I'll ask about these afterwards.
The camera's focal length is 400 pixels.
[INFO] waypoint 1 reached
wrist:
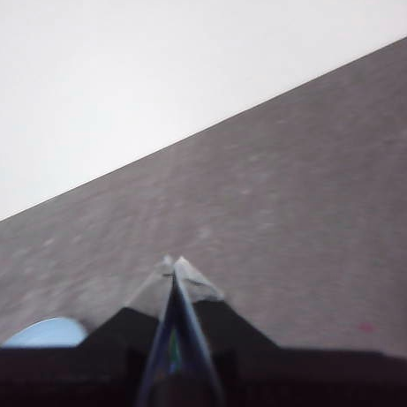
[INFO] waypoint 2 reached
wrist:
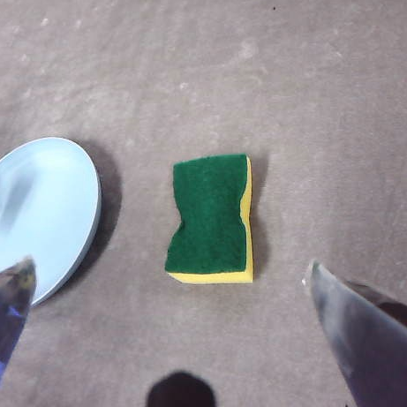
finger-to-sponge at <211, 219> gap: 7.0 inches
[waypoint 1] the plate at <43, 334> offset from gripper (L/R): left 6.5 inches
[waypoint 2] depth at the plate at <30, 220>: 17.2 inches
